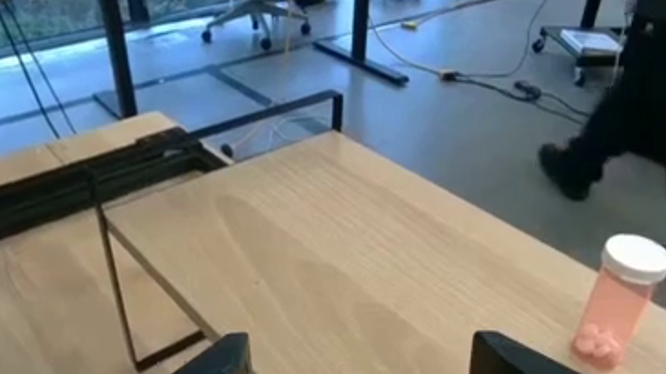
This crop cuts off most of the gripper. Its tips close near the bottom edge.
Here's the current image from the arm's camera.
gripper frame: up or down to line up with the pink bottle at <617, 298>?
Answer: Move the gripper down.
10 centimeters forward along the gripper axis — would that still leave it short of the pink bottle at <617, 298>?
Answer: yes
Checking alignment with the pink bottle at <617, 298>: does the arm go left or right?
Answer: The answer is right.
